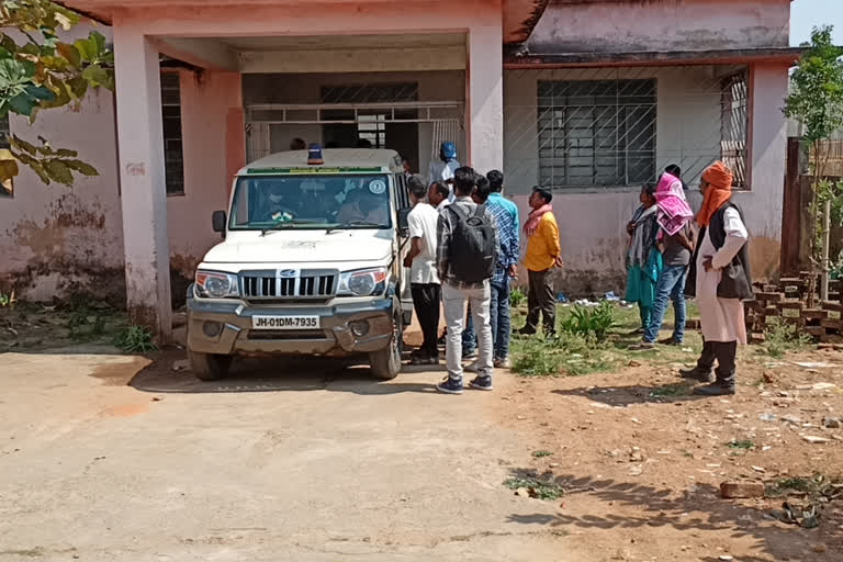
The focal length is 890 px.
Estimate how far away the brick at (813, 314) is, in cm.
904.7
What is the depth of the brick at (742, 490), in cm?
486.7
